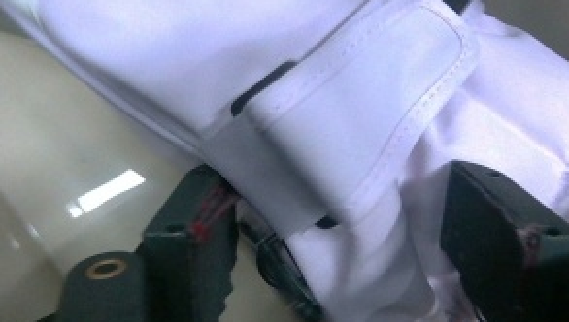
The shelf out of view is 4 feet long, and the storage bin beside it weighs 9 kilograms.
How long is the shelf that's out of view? The shelf is 4 feet long.
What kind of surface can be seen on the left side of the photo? A shiny, pale, smooth surface
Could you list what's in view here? White fabric, a stitched strap, dark gripper fingers, a glossy surface
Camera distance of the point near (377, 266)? Roughly 11.0 cm
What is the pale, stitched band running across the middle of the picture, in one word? Strap
